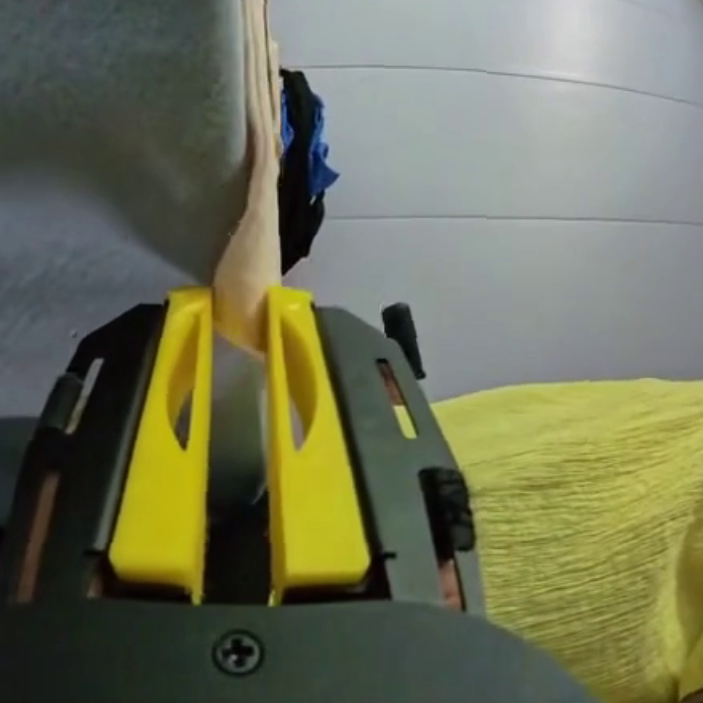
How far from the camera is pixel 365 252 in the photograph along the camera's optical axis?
1.664 m

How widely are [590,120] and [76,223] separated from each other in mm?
2240

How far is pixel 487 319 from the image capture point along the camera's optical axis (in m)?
1.719

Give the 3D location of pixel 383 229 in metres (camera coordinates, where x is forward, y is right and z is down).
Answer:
(1.673, 0.130, -0.452)

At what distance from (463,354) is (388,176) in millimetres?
731

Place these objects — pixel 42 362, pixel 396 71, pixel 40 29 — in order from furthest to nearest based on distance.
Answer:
pixel 396 71
pixel 42 362
pixel 40 29

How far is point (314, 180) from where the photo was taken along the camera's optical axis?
119.6 cm

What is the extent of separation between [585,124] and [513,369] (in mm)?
1149

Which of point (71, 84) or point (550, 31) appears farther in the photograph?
point (550, 31)

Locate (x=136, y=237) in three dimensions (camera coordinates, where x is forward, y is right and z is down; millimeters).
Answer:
(211, -111, -59)

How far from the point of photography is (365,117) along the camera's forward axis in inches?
66.03

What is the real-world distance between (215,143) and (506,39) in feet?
7.310

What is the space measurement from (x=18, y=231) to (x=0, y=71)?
0.091 meters

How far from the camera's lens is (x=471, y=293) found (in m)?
1.714

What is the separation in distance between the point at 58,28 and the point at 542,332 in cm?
182.6

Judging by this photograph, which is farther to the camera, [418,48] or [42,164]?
[418,48]

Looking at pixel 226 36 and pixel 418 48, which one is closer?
pixel 226 36

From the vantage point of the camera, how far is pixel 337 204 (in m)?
1.648

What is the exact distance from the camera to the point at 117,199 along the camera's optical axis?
0.194 m

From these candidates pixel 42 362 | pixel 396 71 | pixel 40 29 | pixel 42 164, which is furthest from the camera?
pixel 396 71

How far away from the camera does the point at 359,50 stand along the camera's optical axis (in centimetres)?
168.4

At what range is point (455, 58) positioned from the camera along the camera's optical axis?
68.16 inches

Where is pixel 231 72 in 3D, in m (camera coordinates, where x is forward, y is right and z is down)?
(0.167, -0.047, -0.121)
